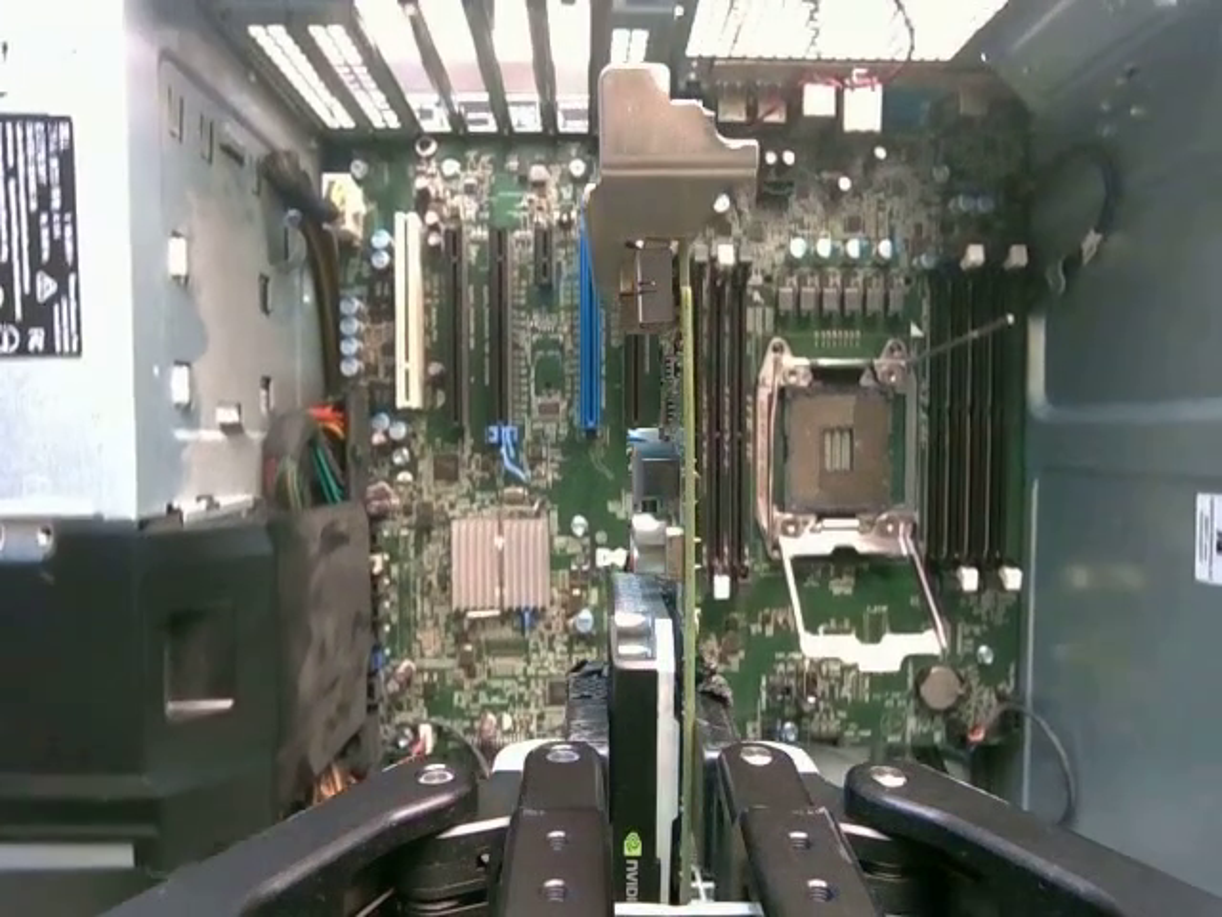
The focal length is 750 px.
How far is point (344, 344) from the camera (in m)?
0.337
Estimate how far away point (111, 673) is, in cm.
20.3
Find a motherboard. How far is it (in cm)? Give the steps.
Pixel: (854, 348)
Edge pixels: (372, 462), (1022, 412)
Span in the image = sqrt((1022 - 372)**2 + (462 - 412)**2) = 652 px
Actual span ~ 30.7 cm
Distance = focal length * actual span / span in the image = 750 * 30.7 / 652 = 35.3 cm
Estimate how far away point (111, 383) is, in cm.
20.2
